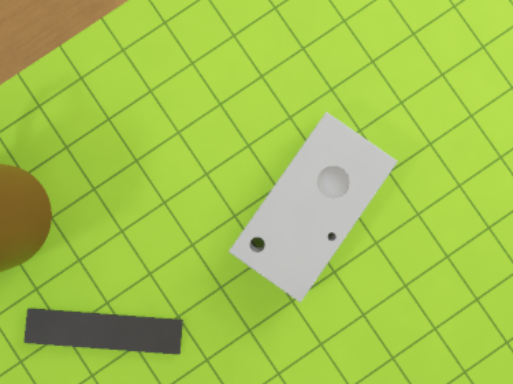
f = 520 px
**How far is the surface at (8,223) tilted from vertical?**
1 degree

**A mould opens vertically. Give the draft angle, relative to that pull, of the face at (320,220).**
90 degrees

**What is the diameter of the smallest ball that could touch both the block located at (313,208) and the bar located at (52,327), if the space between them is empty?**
7 cm

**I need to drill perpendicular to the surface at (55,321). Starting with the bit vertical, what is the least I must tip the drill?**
0 degrees

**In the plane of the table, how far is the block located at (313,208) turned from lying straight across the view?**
55 degrees

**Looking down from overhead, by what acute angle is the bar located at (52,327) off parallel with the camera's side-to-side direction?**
4 degrees

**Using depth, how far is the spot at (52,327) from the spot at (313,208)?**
23 cm

